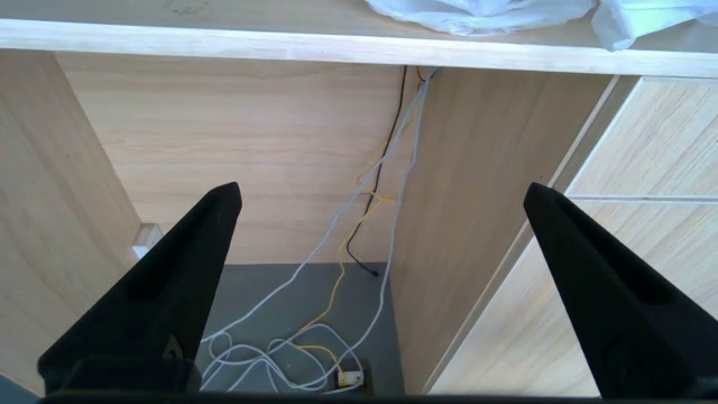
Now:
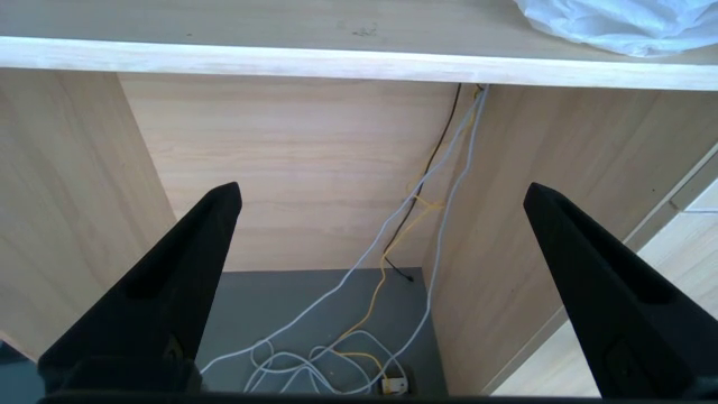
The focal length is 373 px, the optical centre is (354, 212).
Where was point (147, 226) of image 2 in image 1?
[98, 215]
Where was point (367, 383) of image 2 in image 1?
[322, 375]
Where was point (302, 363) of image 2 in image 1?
[259, 355]
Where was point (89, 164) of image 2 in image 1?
[23, 152]
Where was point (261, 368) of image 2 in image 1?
[218, 360]
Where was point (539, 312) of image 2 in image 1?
[464, 304]
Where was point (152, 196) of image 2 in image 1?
[104, 187]
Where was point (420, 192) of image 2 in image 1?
[376, 186]
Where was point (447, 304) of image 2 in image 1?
[404, 299]
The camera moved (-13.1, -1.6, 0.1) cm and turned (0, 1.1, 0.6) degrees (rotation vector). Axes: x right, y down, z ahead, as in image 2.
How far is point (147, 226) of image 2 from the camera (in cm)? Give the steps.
In image 1: (98, 215)
Lens distortion: small
Without the rotation = (98, 215) rotated by (0, -1.1, -0.6) degrees = (87, 218)
Parallax in x = 87 - 147 = -60 px
Pixels from centre = 87 - 354 = -267 px
Depth = (focal length * move right - pixels from centre * move ahead) / parallax = (373 * (-13.1) - (-267) * 0.1) / (-60) = (-4886.3 - (-26.7)) / (-60) = -4859.6 / (-60) = 81.0 cm
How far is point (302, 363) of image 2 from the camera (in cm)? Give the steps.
In image 1: (259, 355)
Lens distortion: small
Without the rotation = (259, 355) rotated by (0, -1.1, -0.6) degrees = (253, 357)
Parallax in x = 253 - 302 = -49 px
Pixels from centre = 253 - 354 = -101 px
Depth = (focal length * move right - pixels from centre * move ahead) / parallax = (373 * (-13.1) - (-101) * 0.1) / (-49) = (-4886.3 - (-10.1)) / (-49) = -4876.2 / (-49) = 99.5 cm
